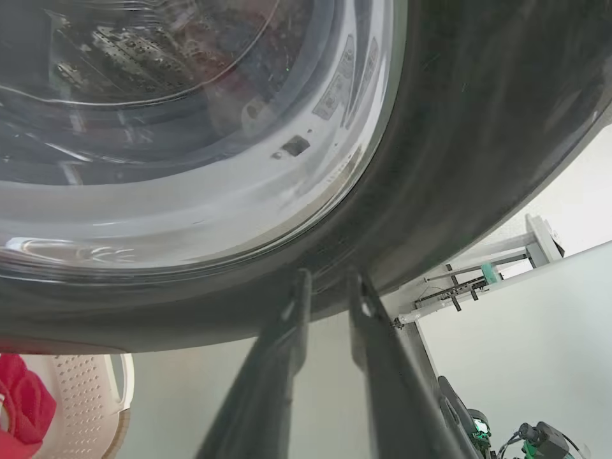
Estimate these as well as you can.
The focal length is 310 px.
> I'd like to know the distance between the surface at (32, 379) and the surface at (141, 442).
about 0.177 m
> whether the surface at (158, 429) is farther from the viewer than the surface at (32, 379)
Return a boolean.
true
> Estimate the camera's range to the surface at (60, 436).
about 0.381 m
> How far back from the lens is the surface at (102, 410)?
about 0.378 m
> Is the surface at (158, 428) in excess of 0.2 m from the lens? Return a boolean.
true
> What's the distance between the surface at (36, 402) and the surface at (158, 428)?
about 0.181 m
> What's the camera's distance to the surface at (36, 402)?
about 0.382 m
